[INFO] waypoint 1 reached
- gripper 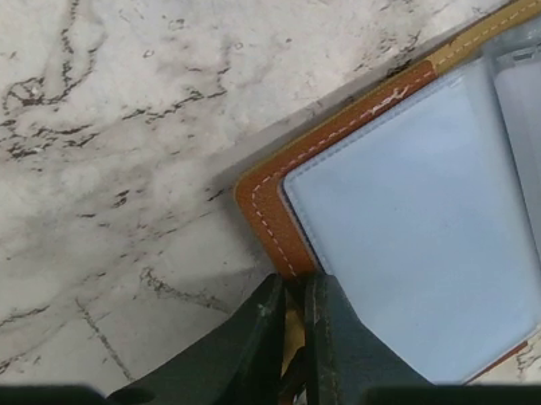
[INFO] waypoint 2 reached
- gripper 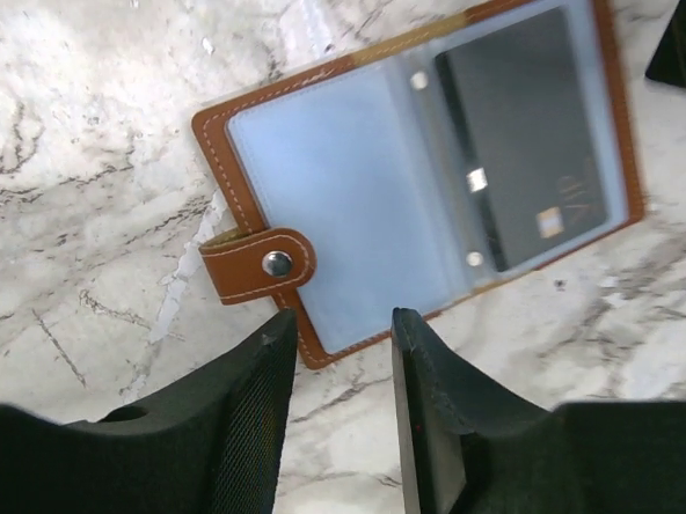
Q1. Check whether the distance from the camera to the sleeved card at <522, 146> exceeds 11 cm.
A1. yes

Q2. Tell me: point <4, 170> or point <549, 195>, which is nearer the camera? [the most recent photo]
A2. point <4, 170>

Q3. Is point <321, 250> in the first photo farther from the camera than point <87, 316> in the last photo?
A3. no

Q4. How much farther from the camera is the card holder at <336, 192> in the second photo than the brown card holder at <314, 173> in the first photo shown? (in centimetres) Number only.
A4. 3.9

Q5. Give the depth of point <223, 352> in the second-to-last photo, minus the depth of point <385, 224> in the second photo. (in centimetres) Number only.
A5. -9.4

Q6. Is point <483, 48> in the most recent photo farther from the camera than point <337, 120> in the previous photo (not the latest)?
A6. yes

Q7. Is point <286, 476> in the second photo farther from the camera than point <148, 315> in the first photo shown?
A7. yes

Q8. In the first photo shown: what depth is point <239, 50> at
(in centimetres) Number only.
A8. 13.2

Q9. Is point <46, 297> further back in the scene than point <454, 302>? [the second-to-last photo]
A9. no

